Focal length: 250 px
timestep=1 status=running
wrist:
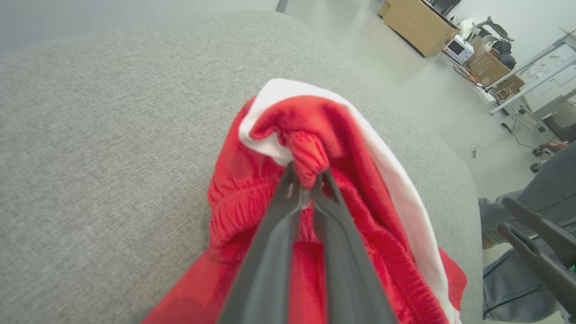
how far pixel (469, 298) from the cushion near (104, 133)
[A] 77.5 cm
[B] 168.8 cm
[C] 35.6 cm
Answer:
C
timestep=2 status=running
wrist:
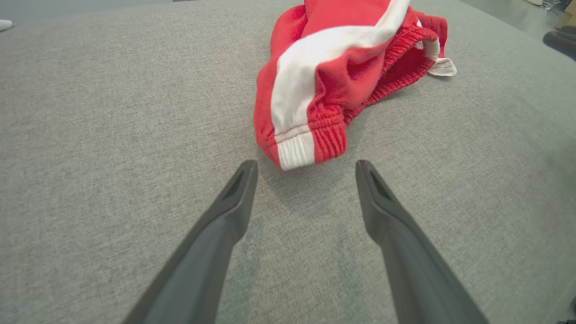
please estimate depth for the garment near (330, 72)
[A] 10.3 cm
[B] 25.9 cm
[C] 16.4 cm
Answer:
A
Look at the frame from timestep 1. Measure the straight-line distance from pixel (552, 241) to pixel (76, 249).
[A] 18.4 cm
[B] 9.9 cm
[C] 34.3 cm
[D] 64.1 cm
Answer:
C
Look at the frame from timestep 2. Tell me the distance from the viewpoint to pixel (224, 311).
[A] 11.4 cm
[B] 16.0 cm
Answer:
A
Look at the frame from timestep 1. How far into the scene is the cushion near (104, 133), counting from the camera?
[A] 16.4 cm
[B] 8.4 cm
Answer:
A
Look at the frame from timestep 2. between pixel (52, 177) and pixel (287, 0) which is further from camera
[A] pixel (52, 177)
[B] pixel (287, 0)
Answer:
B
